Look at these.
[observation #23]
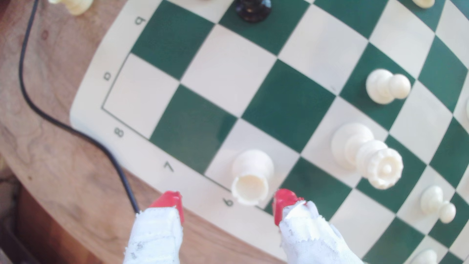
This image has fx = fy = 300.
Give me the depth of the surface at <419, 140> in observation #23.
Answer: 5.9 inches
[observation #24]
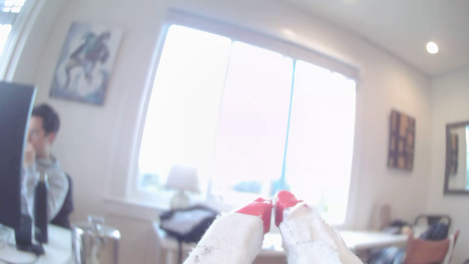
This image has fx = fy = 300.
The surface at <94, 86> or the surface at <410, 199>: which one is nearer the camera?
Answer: the surface at <94, 86>
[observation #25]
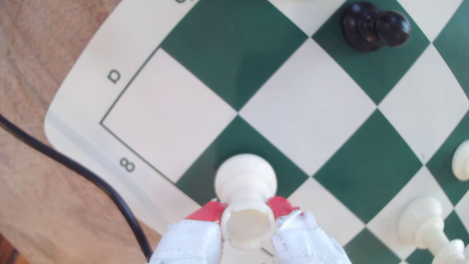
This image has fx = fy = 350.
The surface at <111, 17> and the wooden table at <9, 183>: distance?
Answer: 3.7 inches
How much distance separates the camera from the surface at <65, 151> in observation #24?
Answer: 43.0 inches
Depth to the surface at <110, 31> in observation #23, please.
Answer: 5.9 inches
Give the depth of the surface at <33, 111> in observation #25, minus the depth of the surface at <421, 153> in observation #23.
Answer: -1.1 inches
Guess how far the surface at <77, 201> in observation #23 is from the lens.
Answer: 6.7 inches
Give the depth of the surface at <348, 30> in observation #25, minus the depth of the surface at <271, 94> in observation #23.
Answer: -1.7 inches
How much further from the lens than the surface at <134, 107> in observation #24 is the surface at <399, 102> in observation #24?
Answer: 26.4 inches
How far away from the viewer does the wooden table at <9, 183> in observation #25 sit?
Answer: 5.2 inches
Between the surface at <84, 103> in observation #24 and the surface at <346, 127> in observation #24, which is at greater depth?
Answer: the surface at <346, 127> in observation #24
